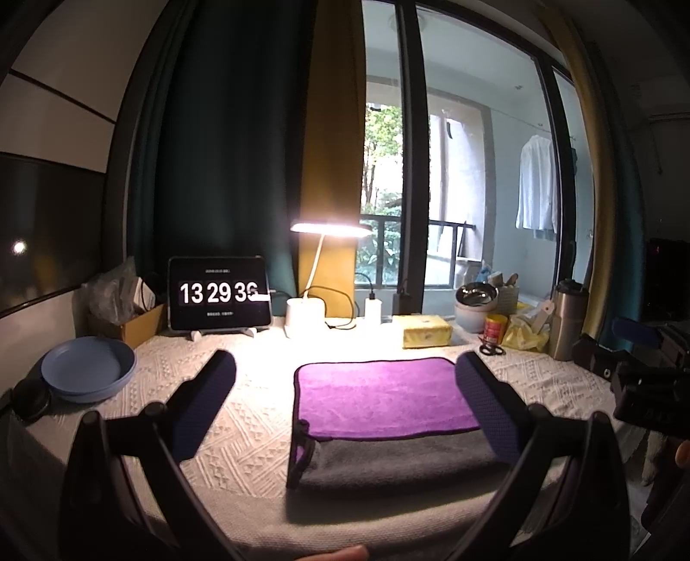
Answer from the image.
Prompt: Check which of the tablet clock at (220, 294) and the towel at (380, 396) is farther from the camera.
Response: the tablet clock

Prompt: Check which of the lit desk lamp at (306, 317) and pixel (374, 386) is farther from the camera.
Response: the lit desk lamp at (306, 317)

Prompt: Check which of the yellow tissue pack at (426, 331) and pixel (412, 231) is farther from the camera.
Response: pixel (412, 231)

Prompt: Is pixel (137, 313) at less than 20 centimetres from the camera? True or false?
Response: false

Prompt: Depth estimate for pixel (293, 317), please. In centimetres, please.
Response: 61.4 centimetres

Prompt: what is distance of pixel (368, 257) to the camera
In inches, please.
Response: 95.8 inches

